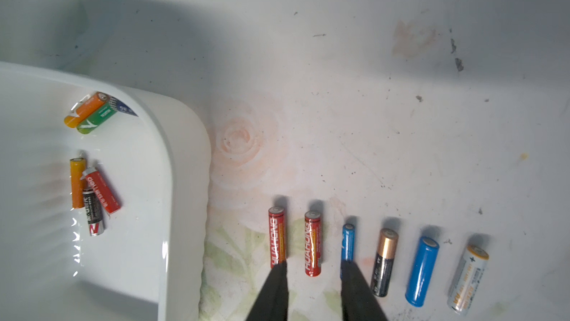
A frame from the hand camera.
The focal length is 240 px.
Q1. Is the white battery at (474,260) on the gripper's right or left side?
A1. Right, that's it.

Q2. Am I to the right of the slim red battery at (277,213), meaning I should slide left?
A2. Yes.

Q3. Is the orange battery at (78,164) to your left, gripper-wise?
A3. Yes.

Q4. Would the gripper still be short of the white battery at (474,260) after advancing 23 mm in the direction it points?
A4. Yes.

